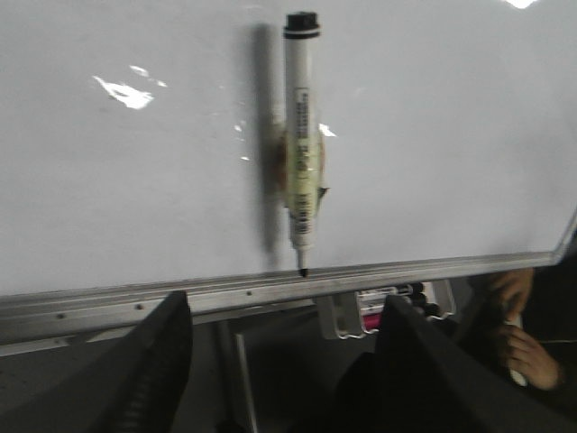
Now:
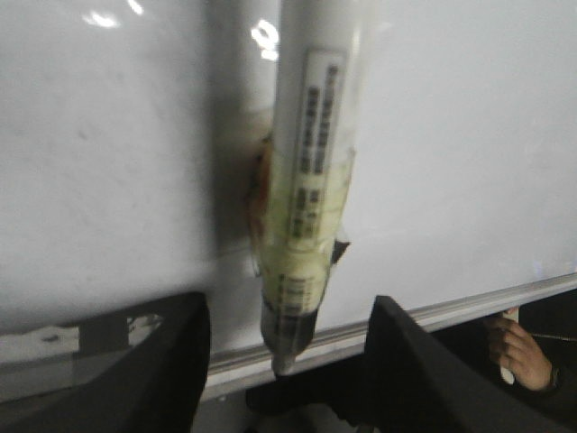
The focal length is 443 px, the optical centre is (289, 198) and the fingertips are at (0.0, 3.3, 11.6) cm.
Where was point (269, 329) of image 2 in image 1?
[293, 232]
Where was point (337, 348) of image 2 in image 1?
[339, 283]
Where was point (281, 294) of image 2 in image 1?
[296, 206]
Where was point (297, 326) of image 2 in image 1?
[305, 225]
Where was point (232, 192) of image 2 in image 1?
[268, 165]
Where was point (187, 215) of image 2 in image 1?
[249, 175]
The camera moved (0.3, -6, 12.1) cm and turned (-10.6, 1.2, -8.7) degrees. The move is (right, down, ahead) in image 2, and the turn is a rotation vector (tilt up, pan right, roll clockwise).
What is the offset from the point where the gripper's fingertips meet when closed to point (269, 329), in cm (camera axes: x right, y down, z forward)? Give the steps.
Match in image 1: (293, 232)
Lens distortion: small
Without the rotation = (293, 232) rotated by (10.6, -1.2, 8.7) degrees = (285, 150)
Parallax in y = 150 − 329 = -179 px
Pixels from centre = 150 − 198 = -48 px
Depth = (focal length × move down − pixels from centre × move ahead) ÷ parallax = (443 × (-6) − (-48) × 12.1) ÷ (-179) = (-2658 − (-580.8)) ÷ (-179) = -2077.2 ÷ (-179) = 11.6 cm
Right of the camera = (x − centre x) × depth ÷ focal length = (269 − 289) × 11.6 ÷ 443 = -0.5 cm
Down from the camera = (y − centre y) × depth ÷ focal length = (329 − 198) × 11.6 ÷ 443 = 3.4 cm
From the fingertips = (right, down, depth) − fingertips = (-0.5, 3.4, 11.6) − (0.0, 3.3, 11.6) = (-0.5, 0.1, 0.0) cm
Would the fingertips close on that exact spot? yes
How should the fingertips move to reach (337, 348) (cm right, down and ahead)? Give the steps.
Match in image 1: (339, 283)
Lens distortion: small
Without the rotation = (339, 283) rotated by (10.6, -1.2, 8.7) degrees = (322, 206)
Parallax in y = 206 − 348 = -142 px
Pixels from centre = 206 − 198 = 8 px
Depth = (focal length × move down − pixels from centre × move ahead) ÷ parallax = (443 × (-6) − 8 × 12.1) ÷ (-142) = (-2658 − 96.8) ÷ (-142) = -2754.8 ÷ (-142) = 19.4 cm
Right of the camera = (x − centre x) × depth ÷ focal length = (337 − 289) × 19.4 ÷ 443 = 2.1 cm
Down from the camera = (y − centre y) × depth ÷ focal length = (348 − 198) × 19.4 ÷ 443 = 6.6 cm
From the fingertips = (right, down, depth) − fingertips = (2.1, 6.6, 19.4) − (0.0, 3.3, 11.6) = (2.1, 3.3, 7.8) cm
Would the fingertips close on that exact spot? no
